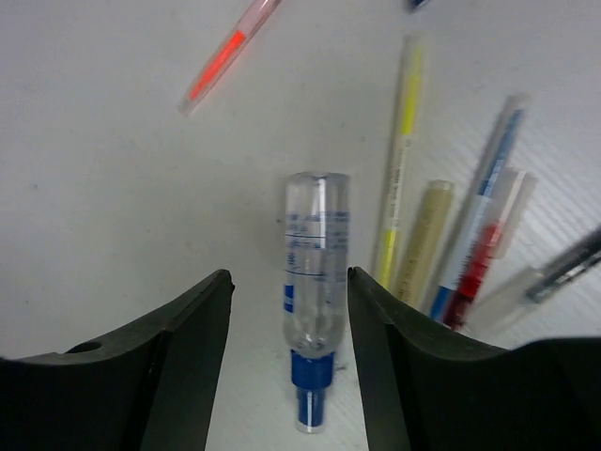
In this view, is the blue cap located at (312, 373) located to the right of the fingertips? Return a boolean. True
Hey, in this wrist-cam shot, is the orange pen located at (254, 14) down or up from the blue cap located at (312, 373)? Up
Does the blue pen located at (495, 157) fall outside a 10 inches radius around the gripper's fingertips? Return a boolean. False
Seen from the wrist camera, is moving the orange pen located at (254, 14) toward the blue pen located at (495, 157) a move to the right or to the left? Right
